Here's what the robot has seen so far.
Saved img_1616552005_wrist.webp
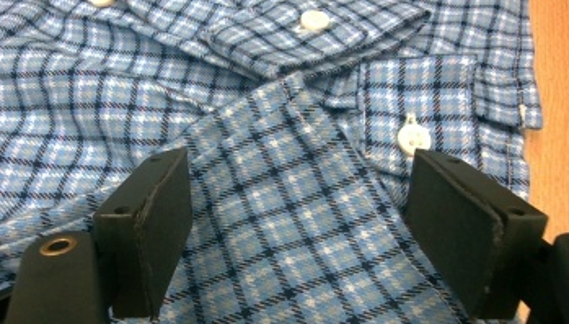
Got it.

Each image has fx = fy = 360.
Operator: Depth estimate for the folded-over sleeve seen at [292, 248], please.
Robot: 9.8 centimetres
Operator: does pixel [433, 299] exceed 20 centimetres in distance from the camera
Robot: no
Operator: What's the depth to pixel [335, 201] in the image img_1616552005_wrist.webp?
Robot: 10.3 centimetres
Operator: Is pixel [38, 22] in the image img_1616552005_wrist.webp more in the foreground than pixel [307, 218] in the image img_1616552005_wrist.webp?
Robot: no
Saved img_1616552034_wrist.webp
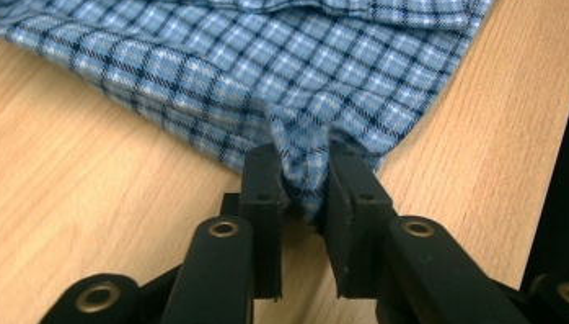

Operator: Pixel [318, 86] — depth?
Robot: 11.4 centimetres
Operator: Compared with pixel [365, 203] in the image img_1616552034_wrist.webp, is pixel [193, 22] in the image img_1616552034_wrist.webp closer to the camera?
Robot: no
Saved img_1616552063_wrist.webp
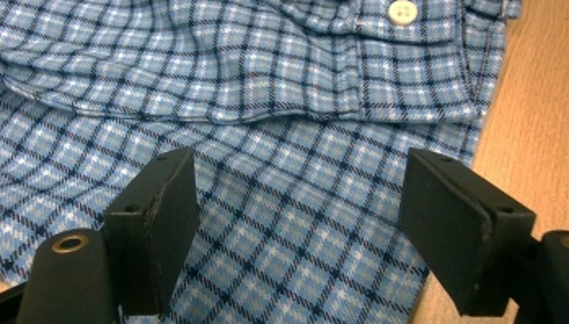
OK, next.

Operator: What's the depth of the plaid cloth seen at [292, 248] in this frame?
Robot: 10.2 centimetres
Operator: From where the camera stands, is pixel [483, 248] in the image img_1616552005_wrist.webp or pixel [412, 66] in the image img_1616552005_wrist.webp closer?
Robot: pixel [483, 248] in the image img_1616552005_wrist.webp
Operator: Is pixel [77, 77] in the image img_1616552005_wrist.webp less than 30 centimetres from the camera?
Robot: yes
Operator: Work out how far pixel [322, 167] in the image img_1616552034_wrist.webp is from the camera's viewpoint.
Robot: 9.7 centimetres
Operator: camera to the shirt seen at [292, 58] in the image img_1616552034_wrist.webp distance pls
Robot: 11.7 centimetres
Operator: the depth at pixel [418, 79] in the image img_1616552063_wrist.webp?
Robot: 12.4 centimetres
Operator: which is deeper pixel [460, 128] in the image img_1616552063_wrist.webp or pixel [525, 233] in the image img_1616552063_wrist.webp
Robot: pixel [460, 128] in the image img_1616552063_wrist.webp
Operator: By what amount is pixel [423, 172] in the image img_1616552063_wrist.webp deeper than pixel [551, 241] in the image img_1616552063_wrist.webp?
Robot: 2.2 centimetres
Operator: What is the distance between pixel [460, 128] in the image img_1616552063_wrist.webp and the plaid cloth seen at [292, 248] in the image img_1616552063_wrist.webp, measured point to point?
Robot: 6.9 centimetres
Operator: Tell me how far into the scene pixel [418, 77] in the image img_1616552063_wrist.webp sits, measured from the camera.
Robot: 12.5 centimetres
